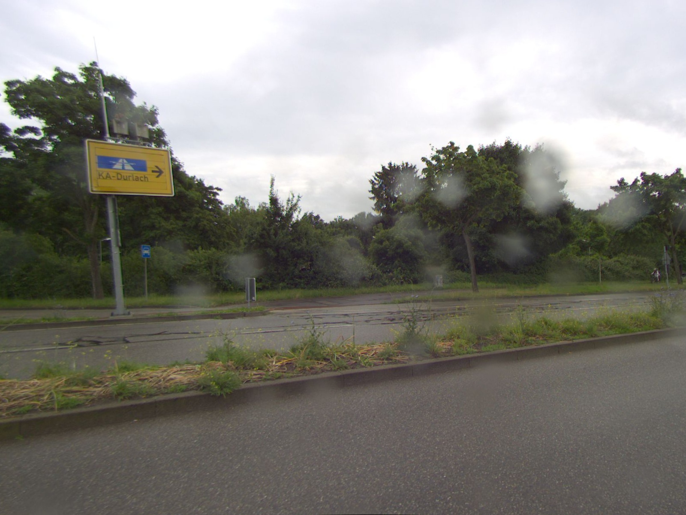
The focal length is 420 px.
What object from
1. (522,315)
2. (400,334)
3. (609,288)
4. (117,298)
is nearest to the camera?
(400,334)

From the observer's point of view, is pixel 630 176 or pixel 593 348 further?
pixel 630 176

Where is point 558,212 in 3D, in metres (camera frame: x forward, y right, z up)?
(36.93, 19.53, 3.96)

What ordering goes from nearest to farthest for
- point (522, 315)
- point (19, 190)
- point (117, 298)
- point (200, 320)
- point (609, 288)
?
point (522, 315), point (200, 320), point (117, 298), point (19, 190), point (609, 288)

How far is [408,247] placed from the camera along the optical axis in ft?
105

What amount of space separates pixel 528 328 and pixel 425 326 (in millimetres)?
2472

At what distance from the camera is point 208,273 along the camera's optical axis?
26.3 metres

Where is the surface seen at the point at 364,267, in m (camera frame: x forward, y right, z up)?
(29.38, 1.56, -0.68)

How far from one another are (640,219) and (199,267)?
1395 inches

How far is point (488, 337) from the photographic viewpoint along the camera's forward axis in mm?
6916

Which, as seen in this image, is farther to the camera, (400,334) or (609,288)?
(609,288)

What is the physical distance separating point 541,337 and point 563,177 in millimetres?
35066

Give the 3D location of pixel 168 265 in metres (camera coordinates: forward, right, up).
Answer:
(26.71, -10.64, -0.46)

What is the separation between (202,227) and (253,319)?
30.2 m

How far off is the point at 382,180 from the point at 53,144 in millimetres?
42380

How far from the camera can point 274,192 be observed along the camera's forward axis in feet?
91.3

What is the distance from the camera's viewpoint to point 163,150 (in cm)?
1349

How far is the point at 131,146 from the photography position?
12.9m

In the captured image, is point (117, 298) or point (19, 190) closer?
point (117, 298)

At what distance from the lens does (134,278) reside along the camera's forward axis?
2627 centimetres

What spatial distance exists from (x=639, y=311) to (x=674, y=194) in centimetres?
3369

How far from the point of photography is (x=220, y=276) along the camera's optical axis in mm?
27061

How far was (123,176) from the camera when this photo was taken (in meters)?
12.6
